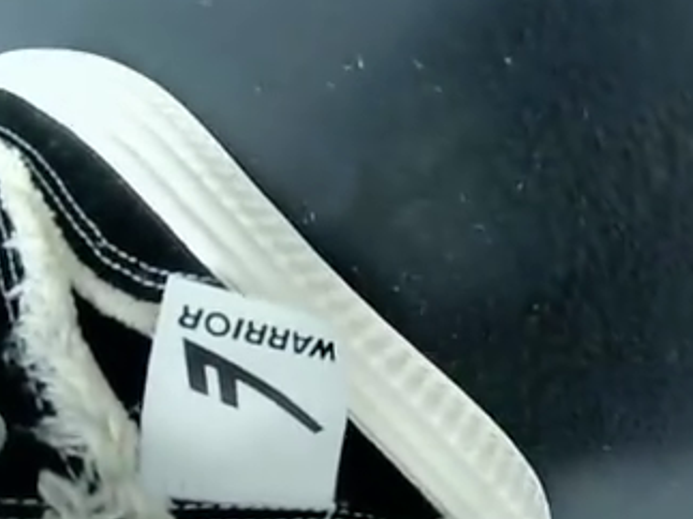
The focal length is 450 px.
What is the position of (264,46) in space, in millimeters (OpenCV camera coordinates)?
(-20, -55, 105)

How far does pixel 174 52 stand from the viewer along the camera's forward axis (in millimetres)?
114

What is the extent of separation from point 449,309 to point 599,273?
0.04 metres

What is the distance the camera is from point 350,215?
0.10m

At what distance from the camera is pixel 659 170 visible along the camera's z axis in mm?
77

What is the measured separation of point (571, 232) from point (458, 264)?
2.6cm

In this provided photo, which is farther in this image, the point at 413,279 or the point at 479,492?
the point at 413,279

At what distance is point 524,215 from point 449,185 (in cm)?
1.7

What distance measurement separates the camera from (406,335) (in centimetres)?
10.6

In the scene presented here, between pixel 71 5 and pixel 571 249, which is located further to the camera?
pixel 71 5

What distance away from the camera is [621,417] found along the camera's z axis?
0.290ft

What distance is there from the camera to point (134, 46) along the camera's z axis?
0.12 m

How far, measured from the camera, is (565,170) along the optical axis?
0.09 metres

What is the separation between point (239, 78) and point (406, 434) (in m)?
0.09

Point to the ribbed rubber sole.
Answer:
(419, 406)

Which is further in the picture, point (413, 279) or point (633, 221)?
point (413, 279)

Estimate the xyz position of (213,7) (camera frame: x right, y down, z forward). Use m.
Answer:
(-0.036, -0.071, 0.108)

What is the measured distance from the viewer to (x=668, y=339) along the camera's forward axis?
0.267ft
